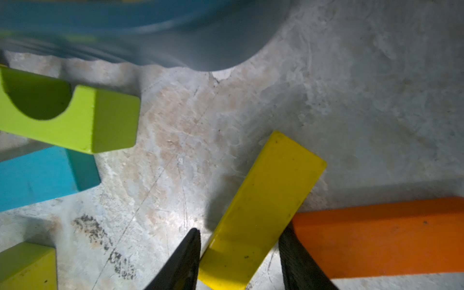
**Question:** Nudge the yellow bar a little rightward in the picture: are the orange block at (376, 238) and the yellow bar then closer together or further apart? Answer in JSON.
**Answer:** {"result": "closer together"}

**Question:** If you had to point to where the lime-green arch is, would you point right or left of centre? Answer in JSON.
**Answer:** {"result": "left"}

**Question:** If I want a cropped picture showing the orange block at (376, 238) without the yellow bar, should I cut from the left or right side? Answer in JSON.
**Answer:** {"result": "left"}

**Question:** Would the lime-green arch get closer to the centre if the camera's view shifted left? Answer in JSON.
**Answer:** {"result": "yes"}

